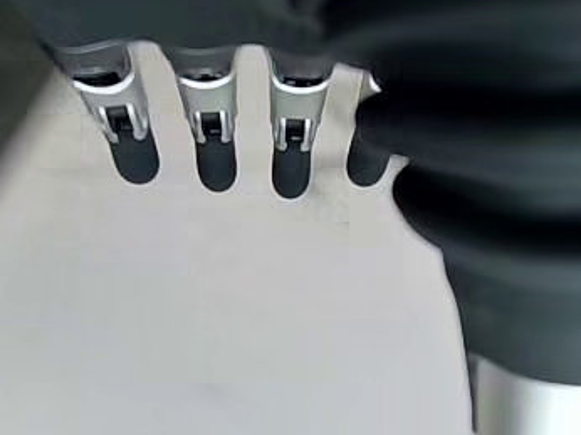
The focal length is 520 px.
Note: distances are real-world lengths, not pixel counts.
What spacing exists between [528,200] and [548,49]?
0.045ft

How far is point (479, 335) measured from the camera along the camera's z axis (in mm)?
59

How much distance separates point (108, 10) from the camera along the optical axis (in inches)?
3.19

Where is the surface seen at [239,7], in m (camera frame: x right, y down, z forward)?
(-0.007, -0.028, 0.074)

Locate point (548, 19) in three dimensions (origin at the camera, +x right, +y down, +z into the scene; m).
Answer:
(0.021, -0.016, 0.045)

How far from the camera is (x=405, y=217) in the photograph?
0.064 meters

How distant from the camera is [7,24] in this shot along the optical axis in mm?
650

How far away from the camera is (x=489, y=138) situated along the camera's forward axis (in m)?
0.050

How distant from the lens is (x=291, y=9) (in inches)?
2.58

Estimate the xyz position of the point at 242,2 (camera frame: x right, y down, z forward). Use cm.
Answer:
(-0.6, -2.8, 7.3)

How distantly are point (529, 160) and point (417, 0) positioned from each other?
0.019 metres

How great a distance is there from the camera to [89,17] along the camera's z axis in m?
0.083

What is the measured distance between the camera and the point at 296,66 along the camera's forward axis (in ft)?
0.477

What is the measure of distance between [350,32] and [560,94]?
24 mm

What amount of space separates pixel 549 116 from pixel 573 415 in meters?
0.033

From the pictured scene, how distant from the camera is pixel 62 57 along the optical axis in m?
0.124
